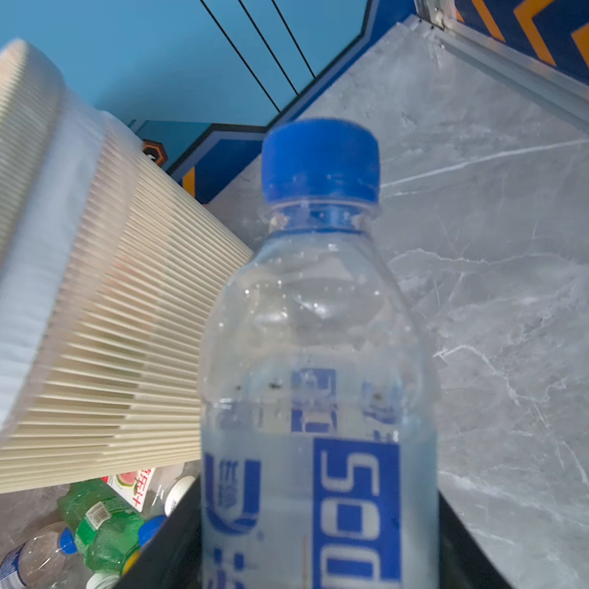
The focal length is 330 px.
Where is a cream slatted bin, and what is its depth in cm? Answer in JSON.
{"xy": [44, 266], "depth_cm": 15.3}
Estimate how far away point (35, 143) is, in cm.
15.8
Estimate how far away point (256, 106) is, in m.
0.514
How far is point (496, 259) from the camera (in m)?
0.312
